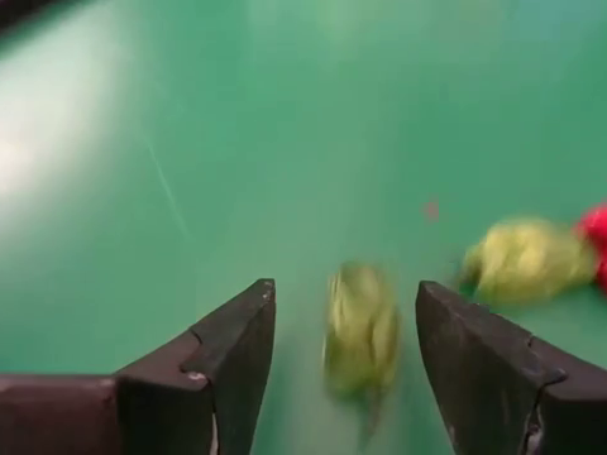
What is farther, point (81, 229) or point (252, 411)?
point (81, 229)

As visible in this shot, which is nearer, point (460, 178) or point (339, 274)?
point (339, 274)

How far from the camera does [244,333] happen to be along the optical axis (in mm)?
77

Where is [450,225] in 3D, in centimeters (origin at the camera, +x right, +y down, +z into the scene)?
(5.3, -0.1, 14.8)

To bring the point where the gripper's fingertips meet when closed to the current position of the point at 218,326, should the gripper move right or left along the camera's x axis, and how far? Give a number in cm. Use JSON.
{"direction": "left", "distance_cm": 2.6}

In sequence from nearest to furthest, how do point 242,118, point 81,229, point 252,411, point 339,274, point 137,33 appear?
point 252,411
point 339,274
point 81,229
point 242,118
point 137,33

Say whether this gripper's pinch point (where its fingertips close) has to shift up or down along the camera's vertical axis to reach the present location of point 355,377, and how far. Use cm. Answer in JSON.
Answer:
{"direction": "down", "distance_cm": 2.1}

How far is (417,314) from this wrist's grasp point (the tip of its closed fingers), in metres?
0.021

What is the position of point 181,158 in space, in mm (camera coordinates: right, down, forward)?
(-51, -29, 172)

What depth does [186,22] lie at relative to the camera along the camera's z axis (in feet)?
0.789

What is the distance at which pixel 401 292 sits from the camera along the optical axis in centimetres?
13.3

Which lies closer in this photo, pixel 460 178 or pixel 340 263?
pixel 340 263

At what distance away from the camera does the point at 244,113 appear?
0.620 ft

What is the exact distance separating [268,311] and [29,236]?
0.356 feet

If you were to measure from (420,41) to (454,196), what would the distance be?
0.110m

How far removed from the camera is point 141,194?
0.528 feet

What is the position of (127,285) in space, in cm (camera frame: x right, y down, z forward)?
(-6.0, 1.9, 13.7)

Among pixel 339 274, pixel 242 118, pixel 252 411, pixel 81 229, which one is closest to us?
pixel 252 411

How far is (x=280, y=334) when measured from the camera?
0.126 meters

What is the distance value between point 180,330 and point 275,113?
0.107 metres

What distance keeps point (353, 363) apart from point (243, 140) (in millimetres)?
107

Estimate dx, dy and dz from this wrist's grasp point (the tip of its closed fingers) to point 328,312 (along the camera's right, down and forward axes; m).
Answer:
(-0.002, 0.007, 0.020)

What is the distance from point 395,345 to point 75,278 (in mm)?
108

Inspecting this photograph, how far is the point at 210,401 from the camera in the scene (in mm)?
61

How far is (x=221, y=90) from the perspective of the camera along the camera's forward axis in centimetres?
20.0

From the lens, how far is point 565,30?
22.3 cm

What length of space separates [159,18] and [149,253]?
6.73 inches
